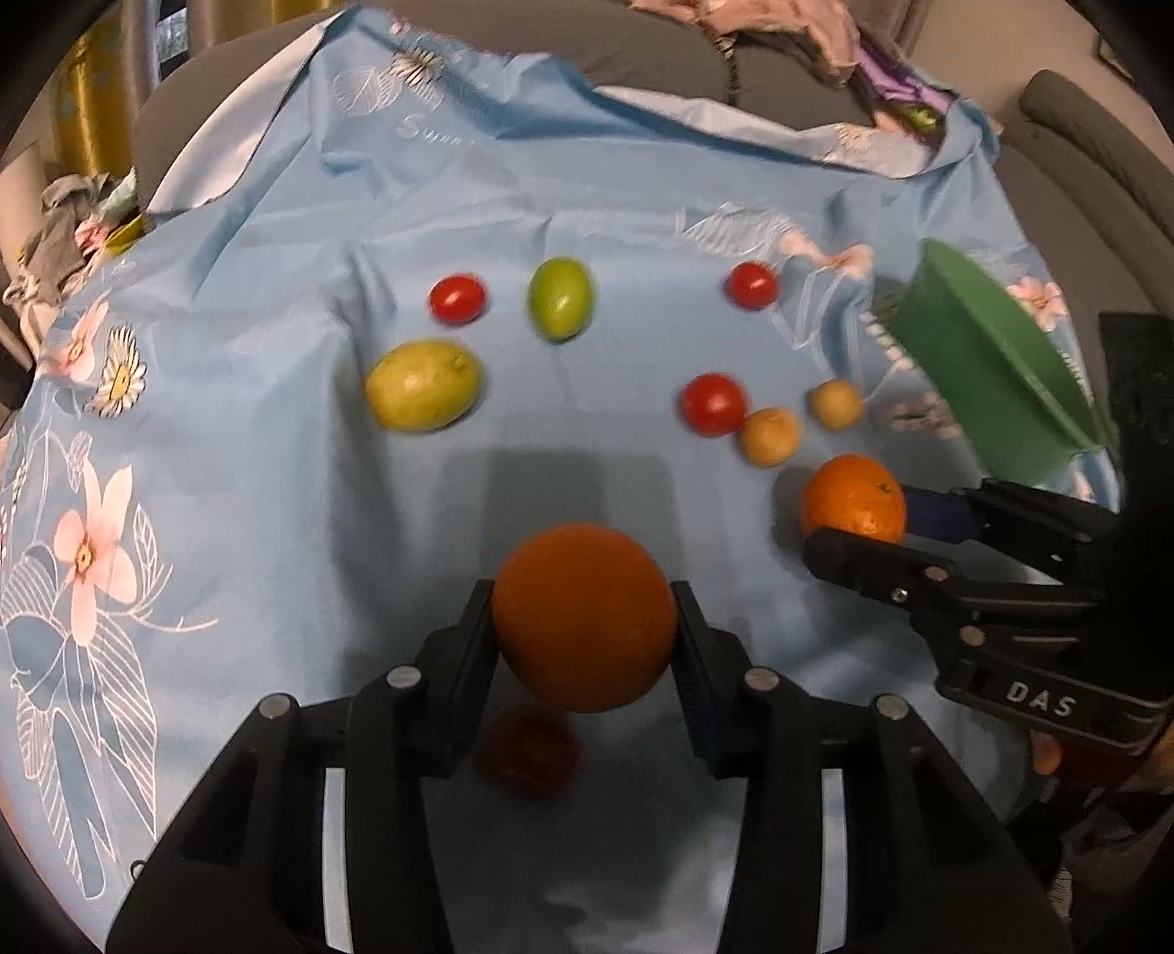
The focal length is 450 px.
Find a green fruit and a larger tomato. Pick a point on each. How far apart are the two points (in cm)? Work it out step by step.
Green fruit: pixel (422, 385), depth: about 15.1 cm
Larger tomato: pixel (715, 405), depth: about 17.9 cm
Offset across the image: about 11.2 cm
Depth offset = 17.9 - 15.1 = 2.8 cm
Straight-line distance = sqrt(offset across the image^2 + depth offset^2) = sqrt(11.2^2 + 2.8^2) = 11.5 cm
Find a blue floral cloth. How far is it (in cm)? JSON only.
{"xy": [218, 534], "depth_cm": 13.1}
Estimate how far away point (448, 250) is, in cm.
20.7
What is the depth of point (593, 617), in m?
0.088
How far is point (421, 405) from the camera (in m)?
0.153
